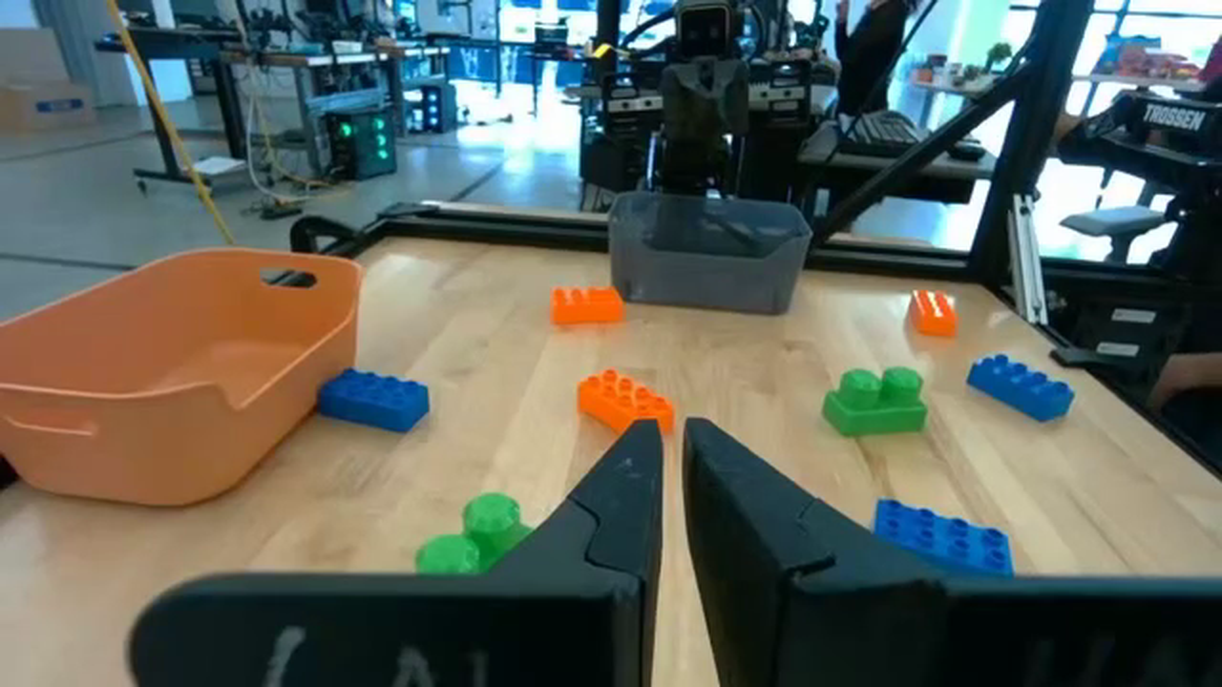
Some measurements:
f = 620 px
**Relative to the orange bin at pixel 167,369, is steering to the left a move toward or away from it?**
Toward.

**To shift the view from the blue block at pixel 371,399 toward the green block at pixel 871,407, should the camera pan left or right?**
Right.

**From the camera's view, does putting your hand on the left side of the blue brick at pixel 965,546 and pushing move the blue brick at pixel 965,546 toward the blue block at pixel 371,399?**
No.

